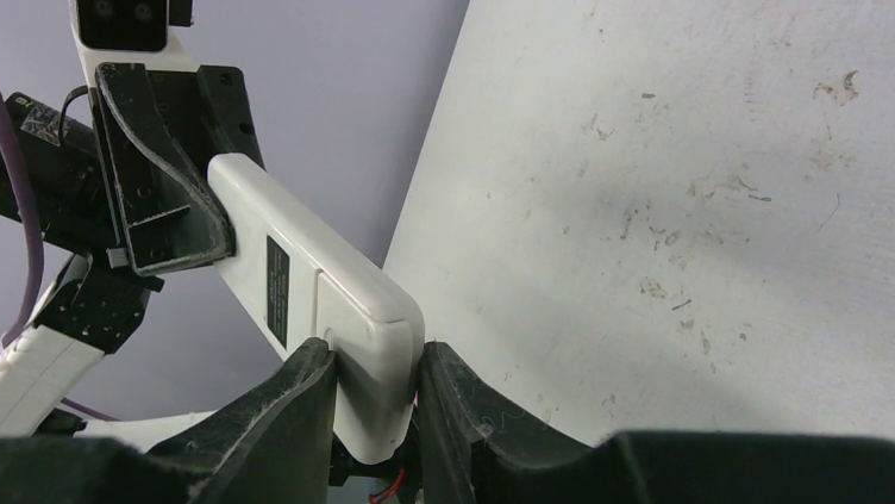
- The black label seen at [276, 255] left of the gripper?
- yes
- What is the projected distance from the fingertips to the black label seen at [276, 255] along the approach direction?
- That'd be 0.03m.
